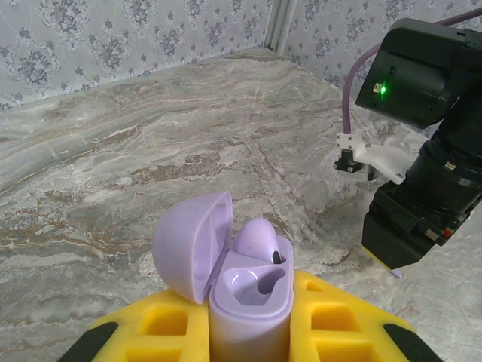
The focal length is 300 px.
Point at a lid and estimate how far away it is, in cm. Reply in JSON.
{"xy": [193, 233], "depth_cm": 6.9}
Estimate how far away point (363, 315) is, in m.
0.067
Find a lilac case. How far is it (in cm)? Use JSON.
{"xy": [198, 260], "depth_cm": 7.3}
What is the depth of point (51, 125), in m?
0.392
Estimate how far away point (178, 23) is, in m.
0.546
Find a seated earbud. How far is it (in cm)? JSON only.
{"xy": [254, 241], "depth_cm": 8.7}
